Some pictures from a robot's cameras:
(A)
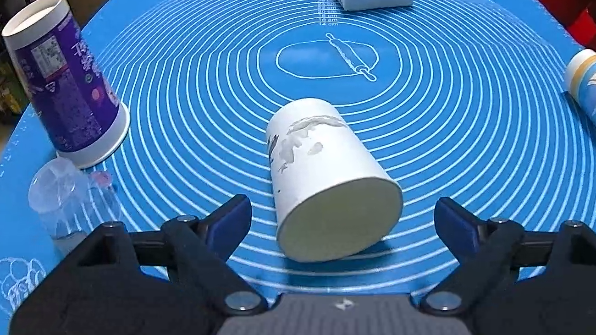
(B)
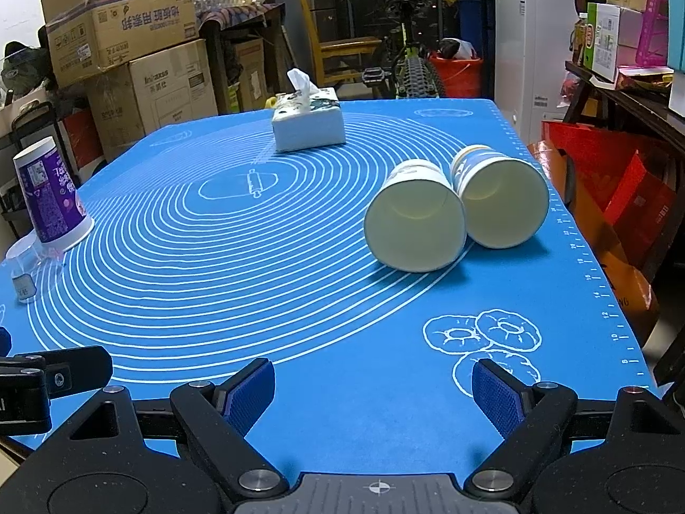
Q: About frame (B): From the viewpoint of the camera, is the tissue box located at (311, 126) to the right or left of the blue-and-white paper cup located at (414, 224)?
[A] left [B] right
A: A
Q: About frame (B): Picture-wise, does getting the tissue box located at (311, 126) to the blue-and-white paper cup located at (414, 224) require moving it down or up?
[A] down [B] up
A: A
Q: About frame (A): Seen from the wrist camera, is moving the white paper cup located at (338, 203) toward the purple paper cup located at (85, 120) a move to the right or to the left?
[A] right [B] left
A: B
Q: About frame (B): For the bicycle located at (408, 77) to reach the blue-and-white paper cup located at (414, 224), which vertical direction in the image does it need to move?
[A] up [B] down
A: B
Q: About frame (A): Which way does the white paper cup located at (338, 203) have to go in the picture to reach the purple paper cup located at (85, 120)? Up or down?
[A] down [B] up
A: B
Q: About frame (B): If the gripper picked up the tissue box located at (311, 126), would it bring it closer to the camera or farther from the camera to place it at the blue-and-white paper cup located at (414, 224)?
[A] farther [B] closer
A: B
